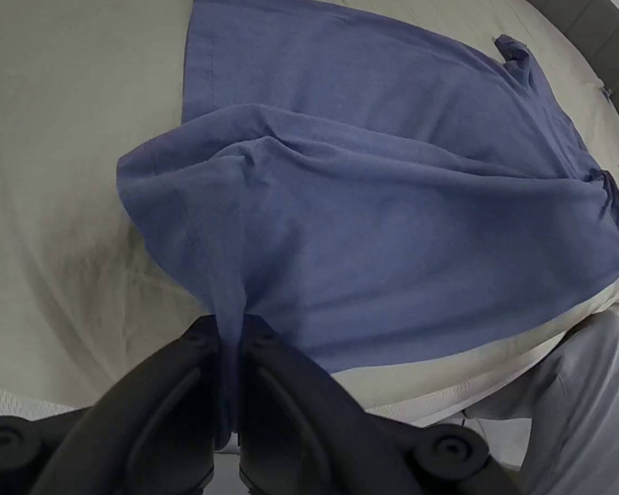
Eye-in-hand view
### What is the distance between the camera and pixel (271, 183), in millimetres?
around 160 mm

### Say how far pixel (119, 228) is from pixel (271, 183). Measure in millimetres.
around 87 mm

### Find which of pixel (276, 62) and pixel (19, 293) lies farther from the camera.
pixel (276, 62)

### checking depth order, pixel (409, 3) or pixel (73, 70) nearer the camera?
pixel (73, 70)

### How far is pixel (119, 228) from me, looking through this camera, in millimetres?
around 145 mm

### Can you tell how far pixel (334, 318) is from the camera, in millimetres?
around 164 mm

